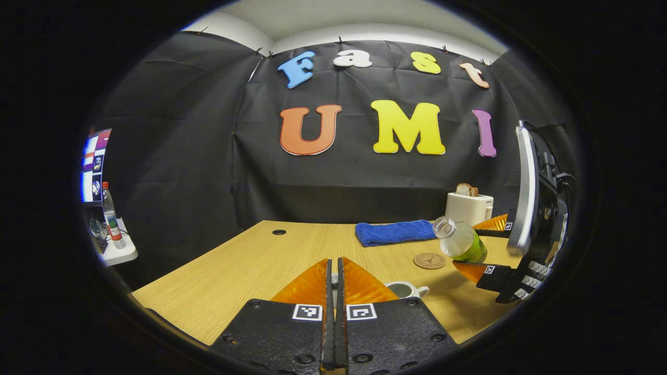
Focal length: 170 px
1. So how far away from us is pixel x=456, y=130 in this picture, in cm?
60.6 centimeters
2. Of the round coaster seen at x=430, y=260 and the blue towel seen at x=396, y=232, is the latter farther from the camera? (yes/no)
Yes
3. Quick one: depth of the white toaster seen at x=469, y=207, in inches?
18.1 inches
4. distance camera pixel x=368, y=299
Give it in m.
0.077 meters
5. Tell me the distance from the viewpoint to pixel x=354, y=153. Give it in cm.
70.5 centimeters
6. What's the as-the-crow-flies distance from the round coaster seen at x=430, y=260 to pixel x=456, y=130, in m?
0.705 meters
